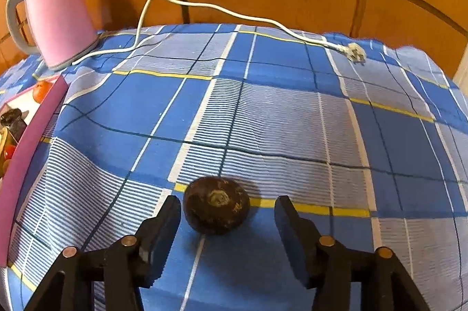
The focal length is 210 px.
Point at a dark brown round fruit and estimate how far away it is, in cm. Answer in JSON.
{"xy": [215, 203], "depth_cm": 13.0}
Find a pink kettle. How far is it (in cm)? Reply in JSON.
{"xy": [76, 31], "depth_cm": 30.5}
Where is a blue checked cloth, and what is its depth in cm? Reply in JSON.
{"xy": [381, 152], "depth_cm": 17.9}
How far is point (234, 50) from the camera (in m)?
0.304
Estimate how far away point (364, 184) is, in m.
0.157
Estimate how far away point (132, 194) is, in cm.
15.7
